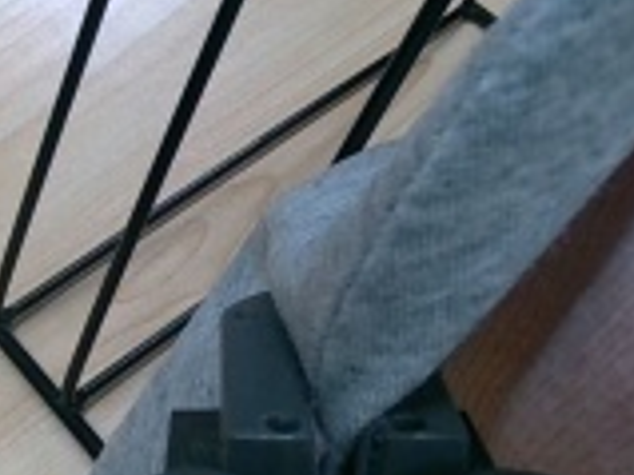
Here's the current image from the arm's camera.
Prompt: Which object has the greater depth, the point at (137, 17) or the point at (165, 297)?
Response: the point at (137, 17)

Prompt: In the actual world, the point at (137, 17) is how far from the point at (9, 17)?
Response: 4.1 cm

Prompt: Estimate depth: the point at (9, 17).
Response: 27.8 cm

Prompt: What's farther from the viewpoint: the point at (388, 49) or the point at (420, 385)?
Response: the point at (388, 49)

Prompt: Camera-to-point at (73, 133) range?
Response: 25.4 cm

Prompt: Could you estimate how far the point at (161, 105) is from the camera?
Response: 26.5 cm

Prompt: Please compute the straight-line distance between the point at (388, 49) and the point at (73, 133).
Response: 10.5 cm

